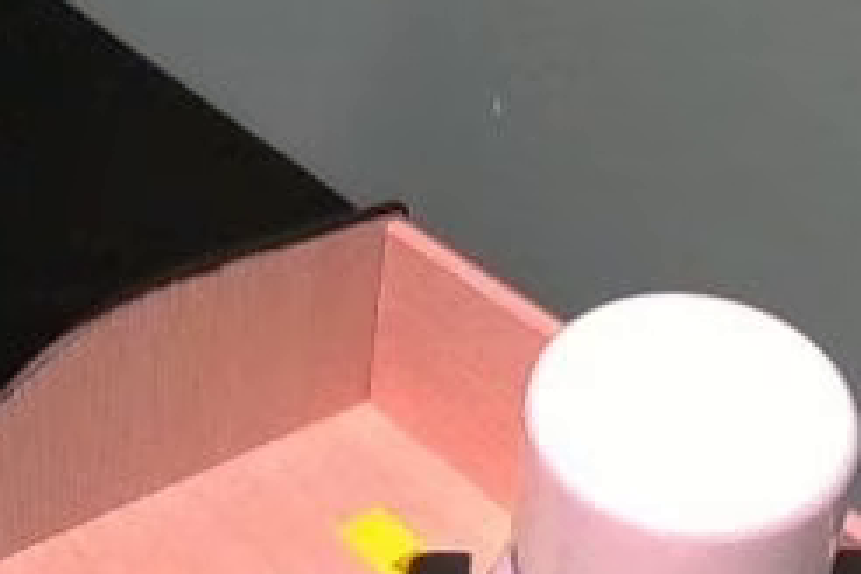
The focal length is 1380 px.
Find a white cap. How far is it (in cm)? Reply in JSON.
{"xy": [691, 428], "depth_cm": 13.3}
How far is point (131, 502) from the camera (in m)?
0.307
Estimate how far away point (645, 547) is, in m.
0.125
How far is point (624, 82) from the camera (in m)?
0.495
